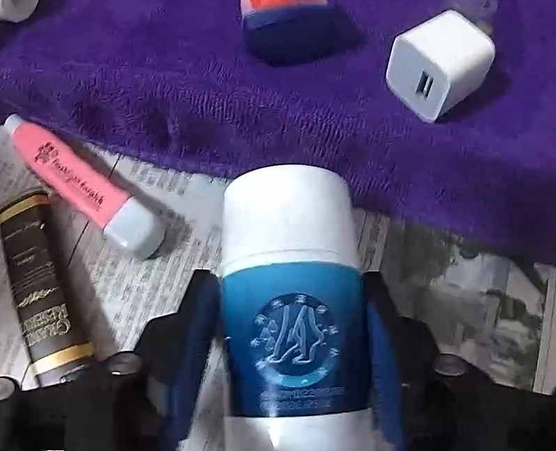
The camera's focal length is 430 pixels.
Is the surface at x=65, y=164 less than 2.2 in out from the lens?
no
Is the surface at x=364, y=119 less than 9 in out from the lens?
yes
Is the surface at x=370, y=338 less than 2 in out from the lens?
no
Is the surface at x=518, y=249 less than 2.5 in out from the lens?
no
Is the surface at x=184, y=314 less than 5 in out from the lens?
yes
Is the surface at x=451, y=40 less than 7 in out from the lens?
yes
